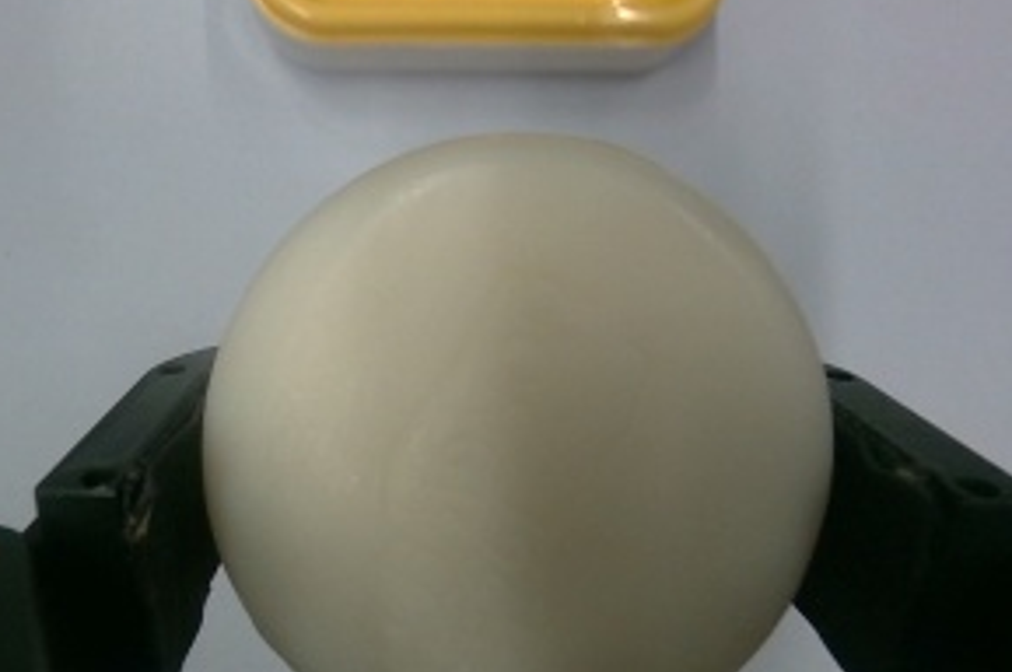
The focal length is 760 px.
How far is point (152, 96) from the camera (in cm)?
22.4
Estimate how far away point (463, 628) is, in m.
0.061
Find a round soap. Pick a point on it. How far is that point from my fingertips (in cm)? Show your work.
Where the fingertips would meet: pixel (475, 407), depth ~ 11.2 cm
Round soap: pixel (516, 407), depth ~ 5.9 cm
Ahead = object depth - fingertip depth = 5.9 - 11.2 = -5.3 cm
Right of the fingertips ~ -0.1 cm
Down from the fingertips ~ -0.3 cm
Straight-line distance = sqrt(ahead**2 + right**2 + down**2) = sqrt((-5.3)**2 + (-0.1)**2 + (-0.3)**2) = 5.3 cm
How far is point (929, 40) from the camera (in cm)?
24.8
